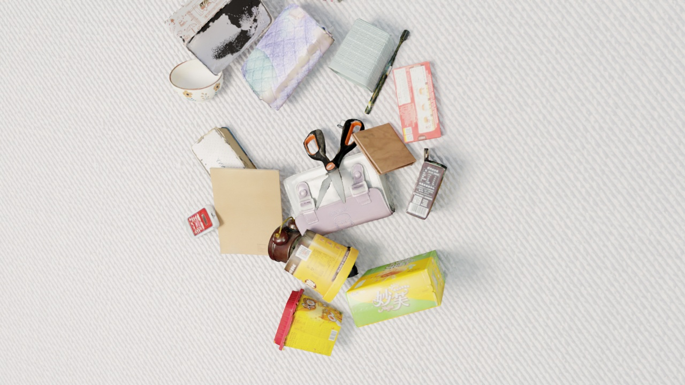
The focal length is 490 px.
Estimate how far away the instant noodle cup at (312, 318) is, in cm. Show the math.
Edges: (302, 289), (281, 349)
Actual span parallel to the image plane ≈ 13.8 cm
Span in pixels = √((302 - 281)² + (349 - 289)²) = 64 px
Depth = focal length · actual span / span in pixels = 490 · 13.8 / 64 = 105.7 cm
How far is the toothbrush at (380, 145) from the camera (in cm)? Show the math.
Edges: (352, 135), (415, 160)
Actual span parallel to the image plane ≈ 14.2 cm
Span in pixels = √((415 - 352)² + (160 - 135)²) = 68 px
Depth = focal length · actual span / span in pixels = 490 · 14.2 / 68 = 102.3 cm
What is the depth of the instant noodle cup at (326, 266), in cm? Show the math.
Edges: (294, 248), (347, 278)
Actual span parallel to the image plane ≈ 12.0 cm
Span in pixels = √((347 - 294)² + (278 - 248)²) = 61 px
Depth = focal length · actual span / span in pixels = 490 · 12.0 / 61 = 96.4 cm
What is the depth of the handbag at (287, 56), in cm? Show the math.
Edges: (313, 18), (254, 93)
Actual span parallel to the image plane ≈ 19.7 cm
Span in pixels = √((313 - 254)² + (93 - 18)²) = 95 px
Depth = focal length · actual span / span in pixels = 490 · 19.7 / 95 = 101.6 cm
